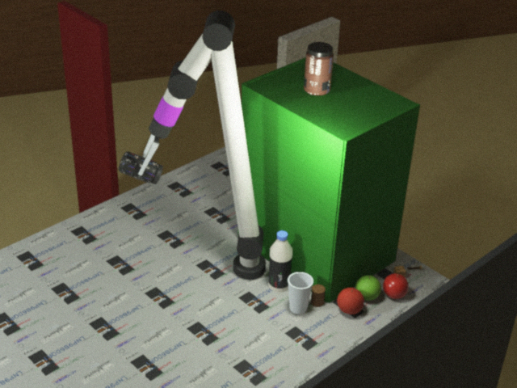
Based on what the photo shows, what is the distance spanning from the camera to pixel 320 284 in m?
2.608

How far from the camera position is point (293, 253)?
265.0 centimetres

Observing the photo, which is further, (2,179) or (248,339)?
(2,179)

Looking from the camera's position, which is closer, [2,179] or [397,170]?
[397,170]

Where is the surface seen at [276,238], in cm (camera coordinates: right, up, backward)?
(5.5, -13.5, -268.8)

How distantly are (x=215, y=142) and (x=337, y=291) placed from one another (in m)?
2.588

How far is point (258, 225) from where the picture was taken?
267.8 centimetres

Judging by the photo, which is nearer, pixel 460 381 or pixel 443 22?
pixel 460 381

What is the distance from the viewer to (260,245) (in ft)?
8.596

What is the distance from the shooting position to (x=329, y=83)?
8.125 feet

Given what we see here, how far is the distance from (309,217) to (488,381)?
0.756 m

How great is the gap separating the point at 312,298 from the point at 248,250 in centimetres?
23.4

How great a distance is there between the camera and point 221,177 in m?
3.135

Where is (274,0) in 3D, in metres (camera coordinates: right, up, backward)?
(0.100, 1.231, -5.663)

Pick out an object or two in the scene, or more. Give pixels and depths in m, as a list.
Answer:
- cup (300, 292): 2.517 m
- jar (135, 165): 2.501 m

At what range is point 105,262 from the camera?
273.8 cm

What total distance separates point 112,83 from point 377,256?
331.9 centimetres

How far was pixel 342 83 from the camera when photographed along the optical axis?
100.41 inches
